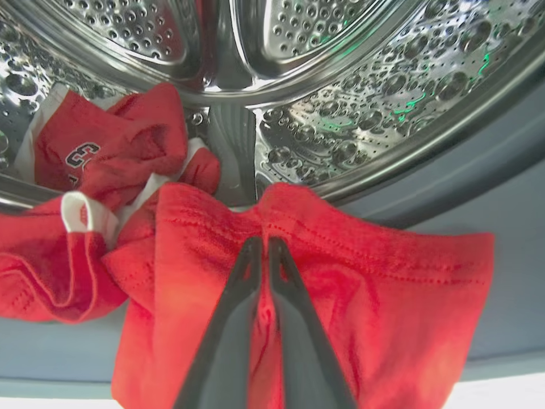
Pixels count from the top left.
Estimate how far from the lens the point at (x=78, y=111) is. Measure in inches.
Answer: 9.4 inches
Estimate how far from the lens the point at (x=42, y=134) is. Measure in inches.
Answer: 8.8 inches
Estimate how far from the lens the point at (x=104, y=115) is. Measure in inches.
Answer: 9.6 inches
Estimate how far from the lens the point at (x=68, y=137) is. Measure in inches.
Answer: 9.1 inches
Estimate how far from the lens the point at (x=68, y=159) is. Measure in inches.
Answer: 8.8 inches
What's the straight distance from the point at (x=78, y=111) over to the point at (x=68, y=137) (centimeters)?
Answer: 2.7 centimeters
